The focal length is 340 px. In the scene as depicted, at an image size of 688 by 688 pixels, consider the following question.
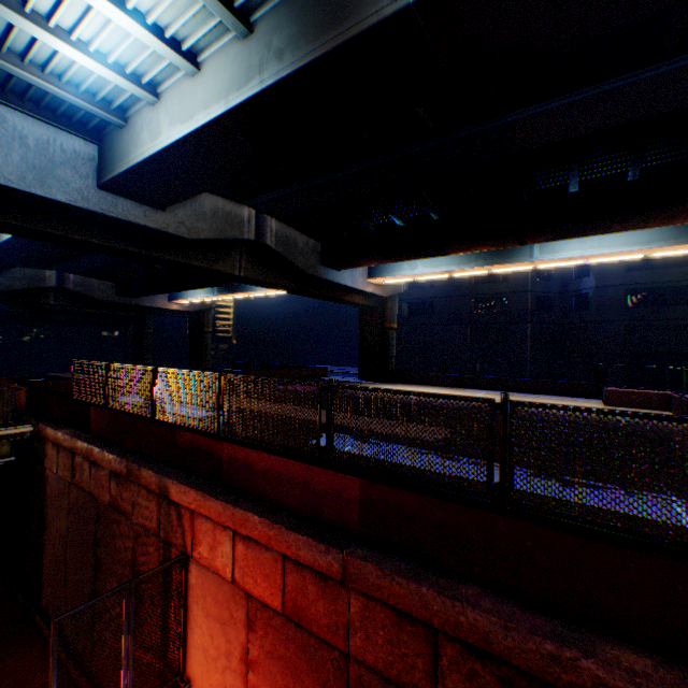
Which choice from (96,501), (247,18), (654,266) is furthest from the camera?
(654,266)

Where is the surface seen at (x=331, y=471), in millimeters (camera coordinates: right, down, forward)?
(-183, 1888, 5098)

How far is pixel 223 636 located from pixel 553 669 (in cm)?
554

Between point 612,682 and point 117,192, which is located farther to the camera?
point 117,192

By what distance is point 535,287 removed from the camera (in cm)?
3288

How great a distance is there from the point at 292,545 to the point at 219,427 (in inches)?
109

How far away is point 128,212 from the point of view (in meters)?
11.5

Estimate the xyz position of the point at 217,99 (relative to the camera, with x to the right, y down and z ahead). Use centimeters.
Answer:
(-272, -527, 742)

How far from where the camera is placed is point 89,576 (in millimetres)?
9391

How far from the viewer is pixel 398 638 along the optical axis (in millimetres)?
4215

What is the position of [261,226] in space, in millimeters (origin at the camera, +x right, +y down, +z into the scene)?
(-3956, -5662, 16547)

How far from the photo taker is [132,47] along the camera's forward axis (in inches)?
300

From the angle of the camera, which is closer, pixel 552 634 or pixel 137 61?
pixel 552 634

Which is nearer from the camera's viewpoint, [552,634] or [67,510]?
[552,634]

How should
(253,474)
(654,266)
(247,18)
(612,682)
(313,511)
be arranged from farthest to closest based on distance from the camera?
(654,266)
(247,18)
(253,474)
(313,511)
(612,682)

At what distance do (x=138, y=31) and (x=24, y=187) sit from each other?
5645 millimetres

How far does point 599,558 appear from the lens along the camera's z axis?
3.30 metres

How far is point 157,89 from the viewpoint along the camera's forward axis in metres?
8.79

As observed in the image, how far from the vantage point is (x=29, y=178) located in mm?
9461

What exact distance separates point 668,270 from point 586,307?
602 cm

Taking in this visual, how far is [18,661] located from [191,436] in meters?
9.55

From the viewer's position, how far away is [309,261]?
63.2 feet

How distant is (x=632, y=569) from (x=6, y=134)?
15040 millimetres
